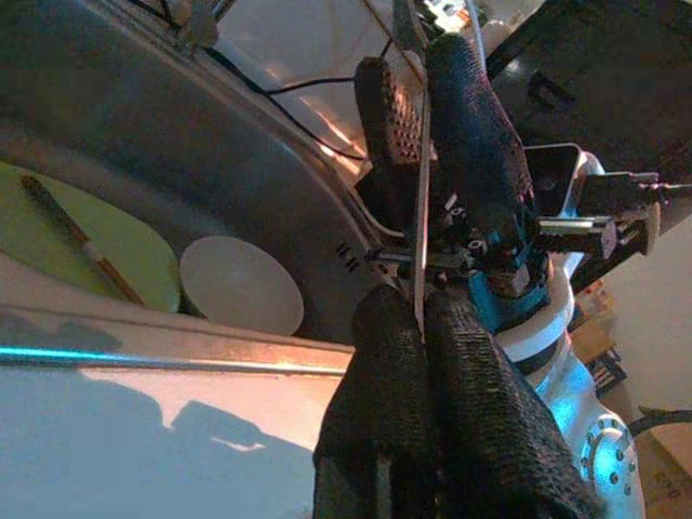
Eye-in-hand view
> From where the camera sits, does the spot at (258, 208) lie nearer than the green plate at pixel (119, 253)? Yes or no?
No
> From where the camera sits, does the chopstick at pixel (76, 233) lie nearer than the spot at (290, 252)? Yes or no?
Yes
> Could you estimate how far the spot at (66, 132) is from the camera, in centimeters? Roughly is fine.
~45 centimeters
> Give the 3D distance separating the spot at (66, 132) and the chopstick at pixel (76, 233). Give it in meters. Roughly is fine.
~0.12 meters
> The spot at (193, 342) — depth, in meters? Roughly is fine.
~0.21 meters
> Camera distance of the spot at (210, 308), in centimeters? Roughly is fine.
~49 centimeters
